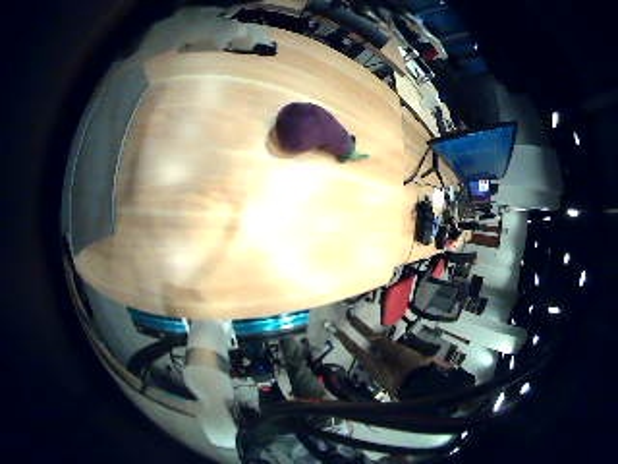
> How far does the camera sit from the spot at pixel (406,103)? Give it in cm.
57.4 centimeters.
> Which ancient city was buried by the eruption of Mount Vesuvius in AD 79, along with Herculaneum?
Pompeii was buried by the eruption.
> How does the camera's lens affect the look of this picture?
It gives a strongly curved fisheye view with dark areas around the edges.
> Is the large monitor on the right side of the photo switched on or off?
It appears to be switched on, with a blue glowing screen.
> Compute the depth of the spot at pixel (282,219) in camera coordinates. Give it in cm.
26.7 centimeters.
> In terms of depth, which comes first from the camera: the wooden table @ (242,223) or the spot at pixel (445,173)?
The wooden table @ (242,223).
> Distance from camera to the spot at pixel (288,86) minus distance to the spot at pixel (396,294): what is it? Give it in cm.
-76.0 centimeters.
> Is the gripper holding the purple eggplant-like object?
No, the purple object is resting on the wooden surface, clear of the gripper.
